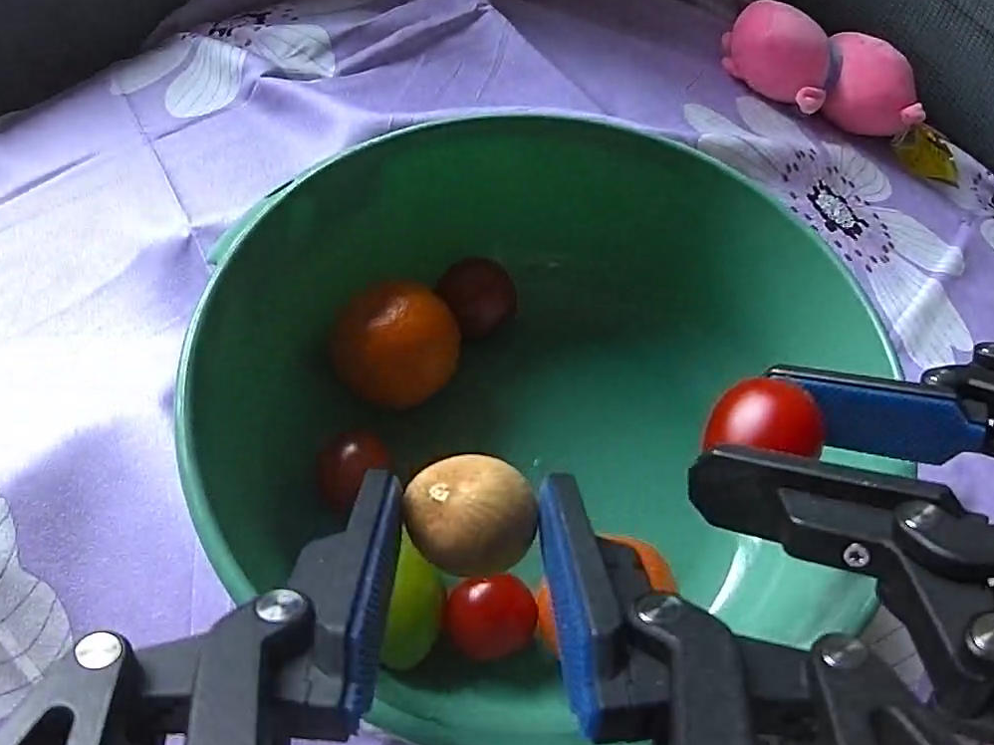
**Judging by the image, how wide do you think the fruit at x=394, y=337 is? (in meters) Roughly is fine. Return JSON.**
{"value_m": 0.04}

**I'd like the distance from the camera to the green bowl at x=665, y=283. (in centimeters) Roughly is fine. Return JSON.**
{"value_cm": 23}

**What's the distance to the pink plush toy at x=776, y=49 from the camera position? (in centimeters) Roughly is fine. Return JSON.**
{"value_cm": 40}

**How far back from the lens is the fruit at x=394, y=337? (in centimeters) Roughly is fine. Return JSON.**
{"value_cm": 20}

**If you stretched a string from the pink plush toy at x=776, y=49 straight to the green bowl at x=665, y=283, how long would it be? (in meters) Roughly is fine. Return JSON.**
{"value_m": 0.30}

